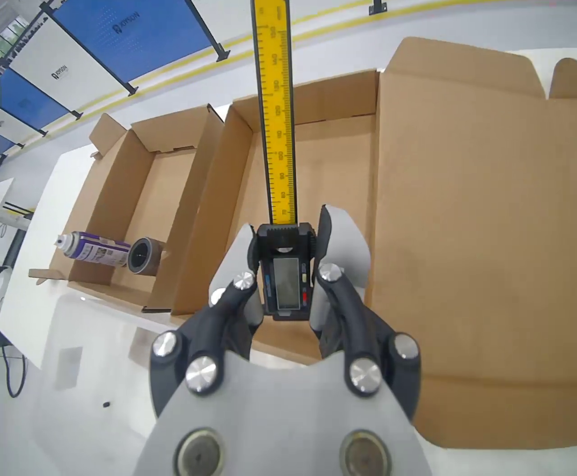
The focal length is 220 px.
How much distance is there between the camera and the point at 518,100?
21.9cm

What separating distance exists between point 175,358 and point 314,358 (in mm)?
144

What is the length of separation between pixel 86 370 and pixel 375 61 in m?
1.907

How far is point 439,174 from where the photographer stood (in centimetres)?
19.7

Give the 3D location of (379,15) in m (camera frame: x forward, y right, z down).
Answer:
(1.501, 0.682, -1.610)

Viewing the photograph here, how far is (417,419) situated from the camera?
0.421ft

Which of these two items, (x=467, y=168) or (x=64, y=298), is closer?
(x=467, y=168)

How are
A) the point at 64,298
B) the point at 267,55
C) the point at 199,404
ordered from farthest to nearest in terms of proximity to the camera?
1. the point at 64,298
2. the point at 267,55
3. the point at 199,404

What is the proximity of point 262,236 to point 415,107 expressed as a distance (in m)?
0.225

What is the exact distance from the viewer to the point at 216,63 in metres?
2.021

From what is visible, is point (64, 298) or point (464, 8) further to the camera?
point (464, 8)

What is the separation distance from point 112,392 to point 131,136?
46.6 centimetres

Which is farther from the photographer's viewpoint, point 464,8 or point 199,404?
point 464,8

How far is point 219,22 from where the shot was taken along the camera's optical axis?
1.843 m

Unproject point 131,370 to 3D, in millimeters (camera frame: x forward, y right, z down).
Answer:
(315, -242, 218)

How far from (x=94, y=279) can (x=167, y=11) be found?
8.496 ft

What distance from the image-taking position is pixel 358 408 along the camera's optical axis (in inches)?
2.04

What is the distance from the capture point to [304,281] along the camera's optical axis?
12.8cm

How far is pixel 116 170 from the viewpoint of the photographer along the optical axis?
40.6 cm

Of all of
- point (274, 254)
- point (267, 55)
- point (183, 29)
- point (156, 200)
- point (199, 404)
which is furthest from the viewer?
point (183, 29)

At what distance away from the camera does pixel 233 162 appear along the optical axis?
33.3cm

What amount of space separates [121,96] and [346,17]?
2902mm

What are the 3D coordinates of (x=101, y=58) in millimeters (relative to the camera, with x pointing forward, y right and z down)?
(2240, -2148, -1967)
